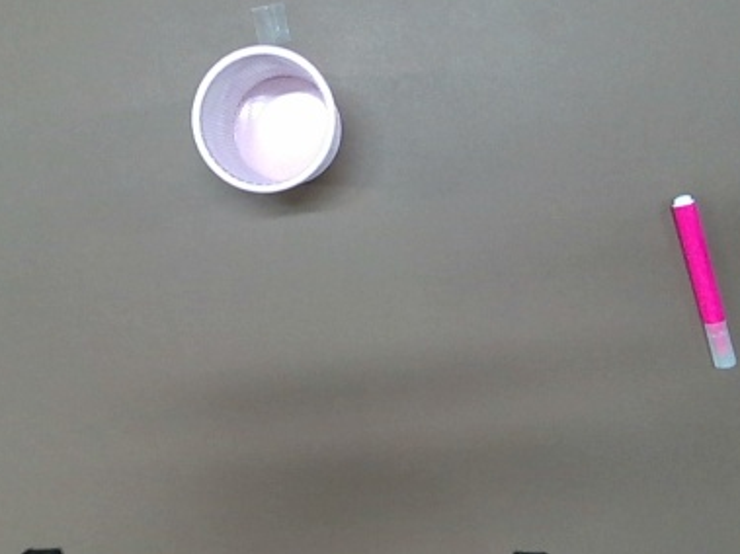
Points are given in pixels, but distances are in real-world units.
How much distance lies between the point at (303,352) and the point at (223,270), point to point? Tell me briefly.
Roughly 8.8 cm in a straight line.
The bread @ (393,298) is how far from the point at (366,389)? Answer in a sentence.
I don't see the bread anywhere in the frame.
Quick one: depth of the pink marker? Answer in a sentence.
It's 56.2 cm away.
